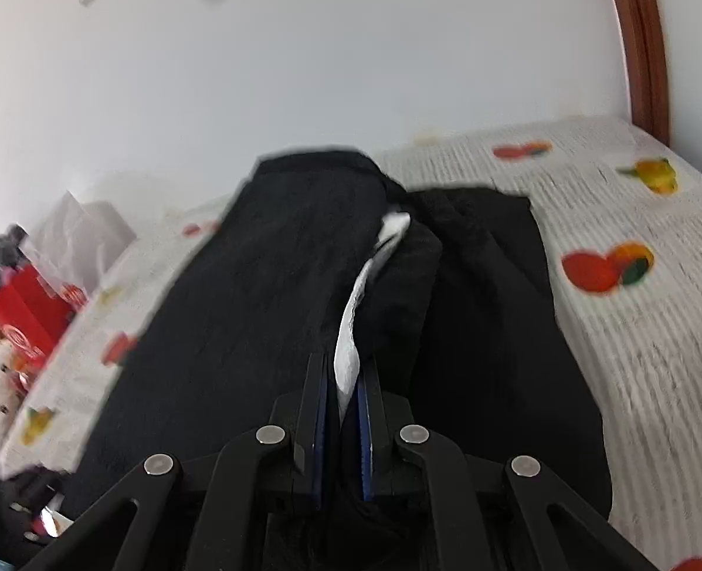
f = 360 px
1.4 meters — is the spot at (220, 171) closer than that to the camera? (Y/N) Y
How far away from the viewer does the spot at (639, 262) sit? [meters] 0.219 meters
